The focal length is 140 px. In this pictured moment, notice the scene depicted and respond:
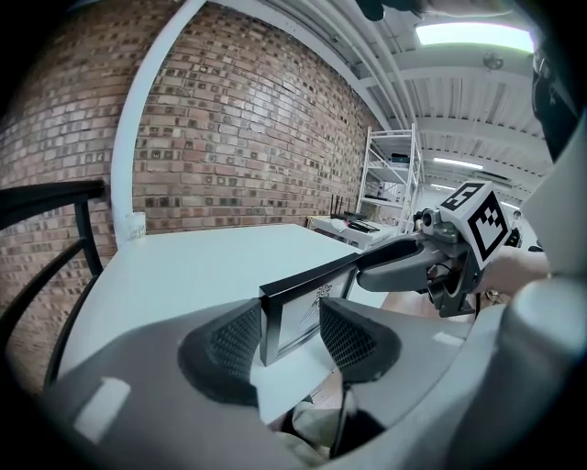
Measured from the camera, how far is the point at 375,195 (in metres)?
2.353

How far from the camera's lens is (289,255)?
42.6 centimetres

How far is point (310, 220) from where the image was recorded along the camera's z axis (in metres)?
1.268

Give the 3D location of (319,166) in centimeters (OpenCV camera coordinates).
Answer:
(23.9, -62.1, 121.9)

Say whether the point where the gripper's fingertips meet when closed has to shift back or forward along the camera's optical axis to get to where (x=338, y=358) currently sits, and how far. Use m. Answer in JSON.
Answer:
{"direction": "back", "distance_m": 0.040}

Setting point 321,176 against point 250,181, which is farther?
point 321,176

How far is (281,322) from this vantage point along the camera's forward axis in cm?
10.6

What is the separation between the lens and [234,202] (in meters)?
0.821

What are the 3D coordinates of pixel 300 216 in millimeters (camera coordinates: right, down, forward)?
(57, -150, 1231)

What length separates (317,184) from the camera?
1265 mm

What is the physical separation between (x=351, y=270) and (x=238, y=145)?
0.900m

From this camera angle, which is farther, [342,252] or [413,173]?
[413,173]

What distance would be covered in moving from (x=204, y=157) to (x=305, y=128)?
822 mm

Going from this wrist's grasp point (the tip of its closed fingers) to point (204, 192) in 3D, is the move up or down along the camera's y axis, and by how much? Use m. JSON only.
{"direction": "up", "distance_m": 0.282}

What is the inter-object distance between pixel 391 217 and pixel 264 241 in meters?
2.972

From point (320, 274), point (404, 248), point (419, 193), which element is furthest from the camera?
point (419, 193)

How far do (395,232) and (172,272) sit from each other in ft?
6.554

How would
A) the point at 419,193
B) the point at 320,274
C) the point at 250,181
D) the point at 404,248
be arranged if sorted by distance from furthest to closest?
the point at 419,193, the point at 250,181, the point at 404,248, the point at 320,274

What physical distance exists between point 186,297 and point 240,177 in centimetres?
77.4

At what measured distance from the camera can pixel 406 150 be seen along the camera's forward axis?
162.7 centimetres

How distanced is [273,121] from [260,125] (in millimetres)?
110

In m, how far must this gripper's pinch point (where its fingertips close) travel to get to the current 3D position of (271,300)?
0.028

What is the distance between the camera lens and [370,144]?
168.4 centimetres

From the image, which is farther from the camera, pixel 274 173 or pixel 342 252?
pixel 274 173

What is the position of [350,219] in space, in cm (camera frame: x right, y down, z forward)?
(51.9, -12.0, 121.8)

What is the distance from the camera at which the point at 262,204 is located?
0.957 meters

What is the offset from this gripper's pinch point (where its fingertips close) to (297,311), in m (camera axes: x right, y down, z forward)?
(-0.005, 0.016, 0.004)
